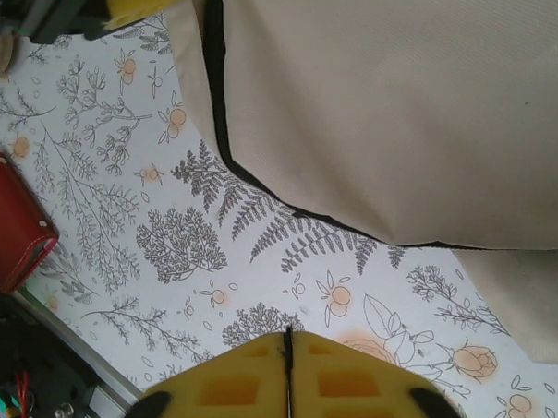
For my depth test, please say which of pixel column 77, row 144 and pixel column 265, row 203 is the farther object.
Pixel column 77, row 144.
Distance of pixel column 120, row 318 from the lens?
27.0 cm.
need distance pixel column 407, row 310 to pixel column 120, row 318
20.6 cm.
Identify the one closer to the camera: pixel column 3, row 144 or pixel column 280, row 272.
Pixel column 280, row 272.
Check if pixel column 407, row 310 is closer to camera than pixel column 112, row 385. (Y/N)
Y.
